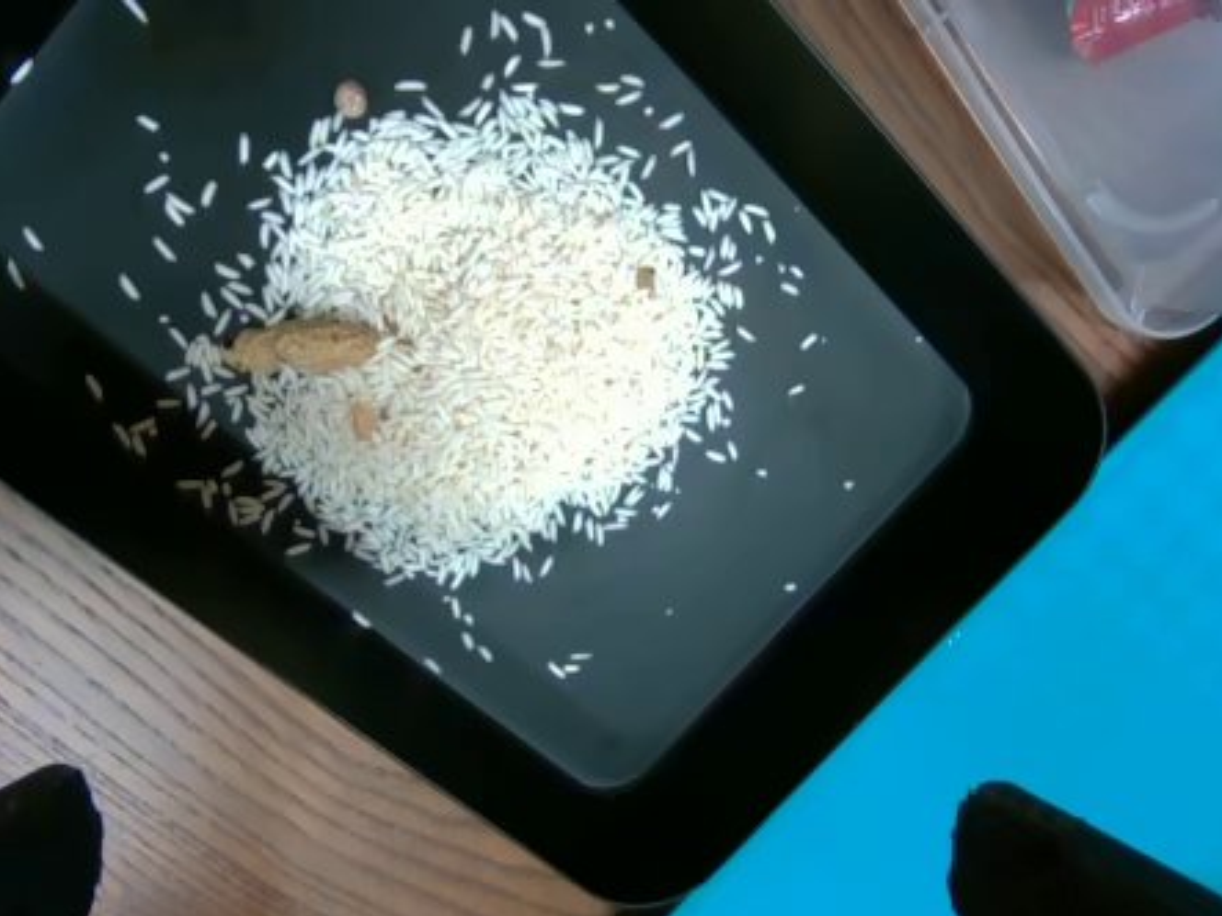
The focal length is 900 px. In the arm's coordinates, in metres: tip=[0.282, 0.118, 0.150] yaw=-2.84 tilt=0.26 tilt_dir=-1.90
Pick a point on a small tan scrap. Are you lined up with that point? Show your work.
Small tan scrap: at (315, 346)
Spot straight below the gripper: (436, 487)
Offset right in the image ≈ -0.030 m
Offset up in the image ≈ 0.038 m
Image right, in the arm's axes = (cos(yaw), sin(yaw)) = (cos(-2.84), sin(-2.84)) = (-0.955, -0.297)
Image up, in the arm's axes = (-sin(yaw), cos(yaw)) = (0.297, -0.955)
Move = offset right × image right + offset up × image up = -0.030 × (-0.955, -0.297) + 0.038 × (0.297, -0.955) = (0.040, -0.027) m
Goal = tip + move = (0.282, 0.118) + (0.040, -0.027) = (0.322, 0.091) m
Distance to move = √(0.040² + (-0.027)²) = 0.048 m
Lined up (within 0.02 m)? 0.048 ≥ 0.02, so no
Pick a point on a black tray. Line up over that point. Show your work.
Black tray: at (627, 768)
Spot straight below the gripper: (436, 487)
Offset right in the image ≈ 0.057 m
Offset up in the image ≈ -0.092 m
Image right, in the arm's axes = (cos(yaw), sin(yaw)) = (cos(-2.84), sin(-2.84)) = (-0.955, -0.297)
Image up, in the arm's axes = (-sin(yaw), cos(yaw)) = (0.297, -0.955)
Move = offset right × image right + offset up × image up = 0.057 × (-0.955, -0.297) + (-0.092) × (0.297, -0.955) = (-0.082, 0.071) m
Goal = tip + move = (0.282, 0.118) + (-0.082, 0.071) = (0.200, 0.189) m
Distance to move = √((-0.082)² + 0.071²) = 0.108 m
Lined up before moving (within 0.02 m)? 0.108 ≥ 0.02, so no
